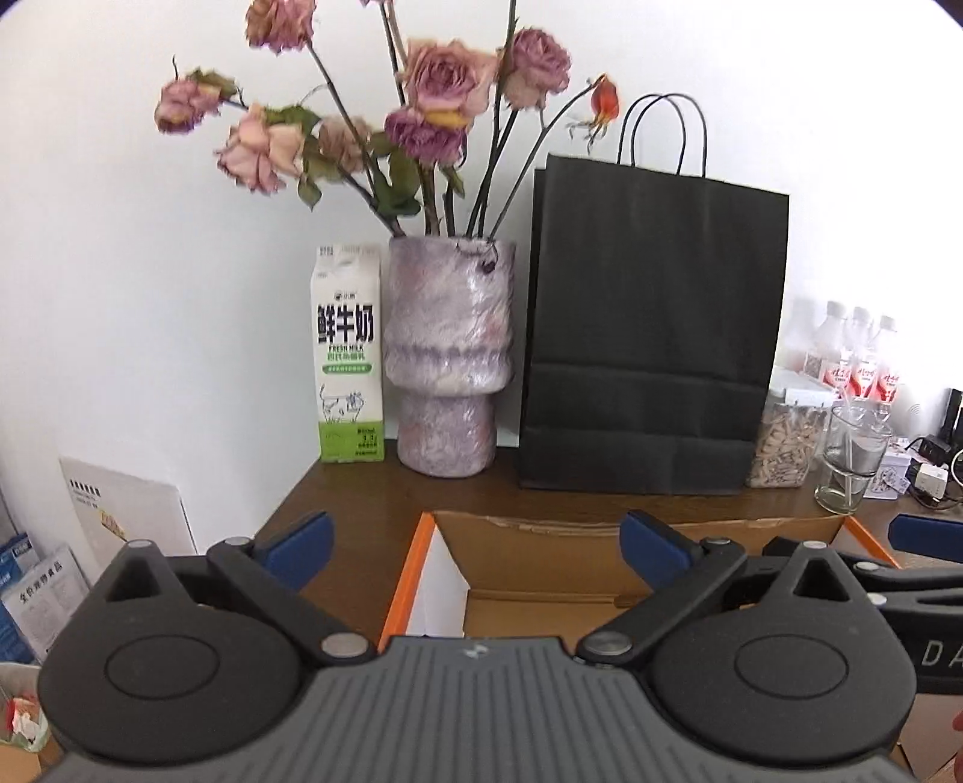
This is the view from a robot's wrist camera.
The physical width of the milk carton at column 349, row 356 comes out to 0.071 metres.
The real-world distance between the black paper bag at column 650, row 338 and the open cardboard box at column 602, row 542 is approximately 0.217 metres.
